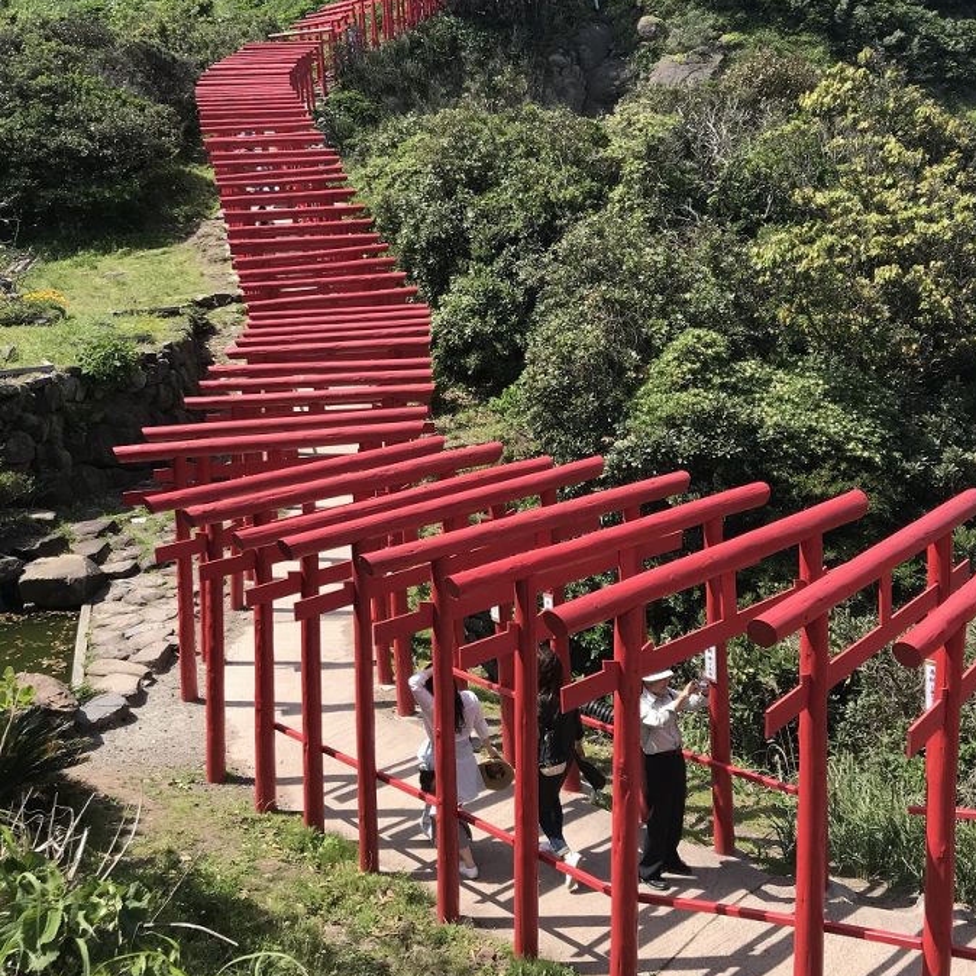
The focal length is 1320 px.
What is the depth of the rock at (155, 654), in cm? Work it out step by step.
Edge pixels: (132, 663), (175, 642)
Real span ≈ 35.9 cm
Span in the image = √((175 − 132)² + (663 − 642)²) = 48 px
Distance = focal length × real span ÷ span in the image = 1320 × 35.9 ÷ 48 = 987.2 cm
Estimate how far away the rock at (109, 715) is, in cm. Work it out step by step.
Edge pixels: (79, 714), (133, 714)
Real span ≈ 36.7 cm
Span in the image = 133 − 79 = 54 px
Distance = focal length × real span ÷ span in the image = 1320 × 36.7 ÷ 54 = 897.1 cm
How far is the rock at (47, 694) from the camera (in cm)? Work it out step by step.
Edge pixels: (17, 683), (78, 705)
Real span ≈ 38.8 cm
Span in the image = √((78 − 17)² + (705 − 683)²) = 65 px
Distance = focal length × real span ÷ span in the image = 1320 × 38.8 ÷ 65 = 787.9 cm
